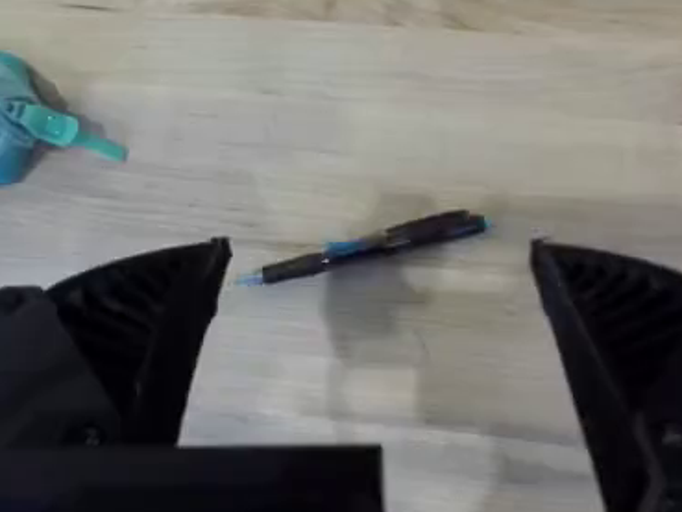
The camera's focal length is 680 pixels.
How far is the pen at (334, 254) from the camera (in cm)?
39.0
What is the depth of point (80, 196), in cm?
40.4
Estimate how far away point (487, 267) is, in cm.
37.9
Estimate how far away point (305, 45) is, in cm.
39.8
